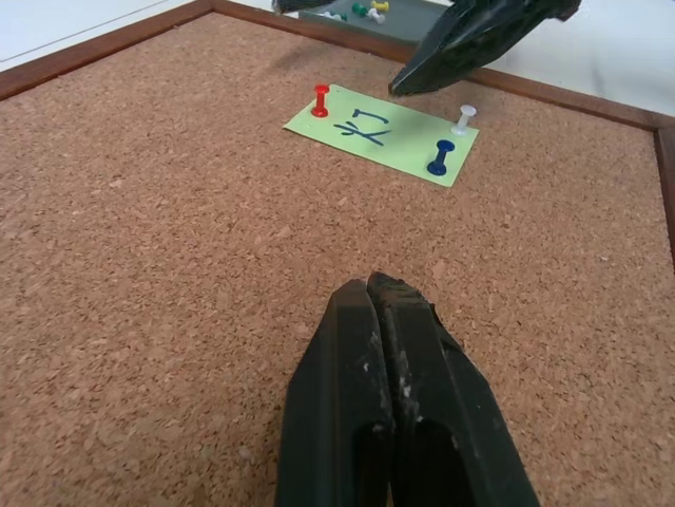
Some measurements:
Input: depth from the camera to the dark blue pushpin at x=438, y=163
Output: Roughly 159 millimeters.
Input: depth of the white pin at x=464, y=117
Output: Roughly 173 millimeters.
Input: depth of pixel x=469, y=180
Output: Roughly 157 millimeters.
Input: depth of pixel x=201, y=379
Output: Roughly 95 millimeters.
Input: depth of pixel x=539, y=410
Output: Roughly 97 millimeters.
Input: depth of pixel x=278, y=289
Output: Roughly 114 millimeters.
